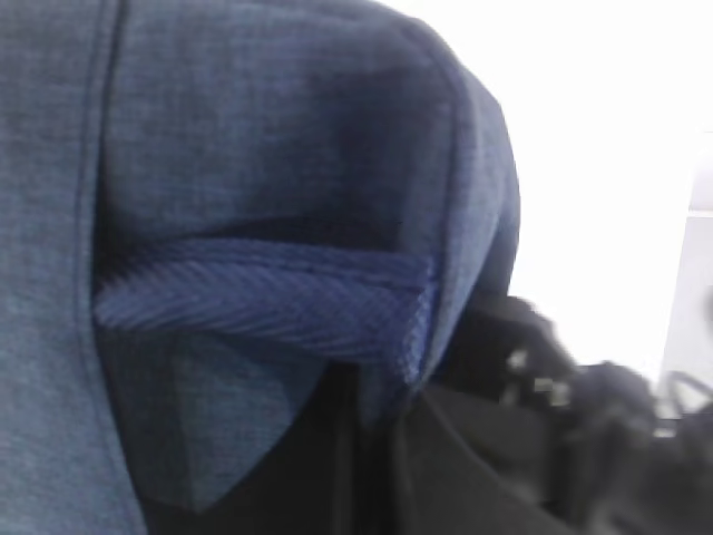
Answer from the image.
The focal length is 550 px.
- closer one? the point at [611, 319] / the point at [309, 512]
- The point at [309, 512].
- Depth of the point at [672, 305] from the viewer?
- Roughly 28.7 inches.
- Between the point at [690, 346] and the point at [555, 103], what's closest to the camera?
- The point at [555, 103].
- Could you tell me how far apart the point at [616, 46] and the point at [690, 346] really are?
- Roughly 17.4 inches.
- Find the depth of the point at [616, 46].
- Roughly 22.8 inches.
